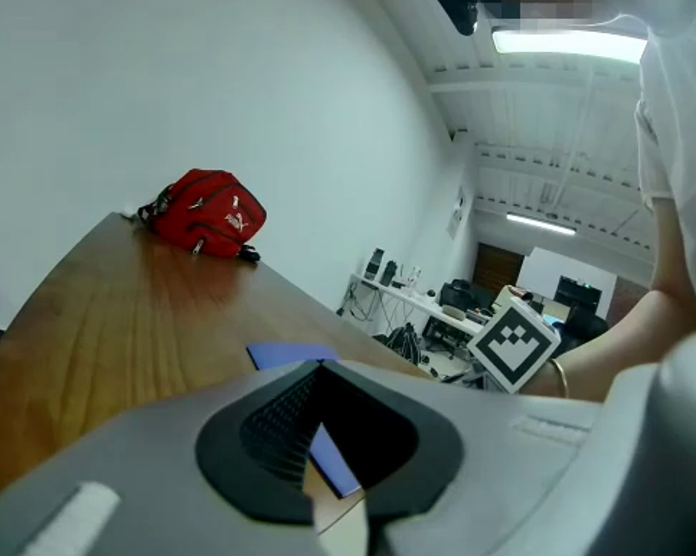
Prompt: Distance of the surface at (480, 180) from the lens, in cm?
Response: 351 centimetres.

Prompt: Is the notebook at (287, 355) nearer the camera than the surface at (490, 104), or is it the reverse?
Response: The notebook at (287, 355).

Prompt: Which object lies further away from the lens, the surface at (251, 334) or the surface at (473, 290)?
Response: The surface at (473, 290).

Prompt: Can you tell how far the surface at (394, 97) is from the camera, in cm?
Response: 136 centimetres.

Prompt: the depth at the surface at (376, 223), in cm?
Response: 175 centimetres.

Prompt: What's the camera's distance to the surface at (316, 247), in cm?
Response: 133 centimetres.

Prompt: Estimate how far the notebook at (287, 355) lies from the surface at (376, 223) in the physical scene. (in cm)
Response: 159 centimetres.

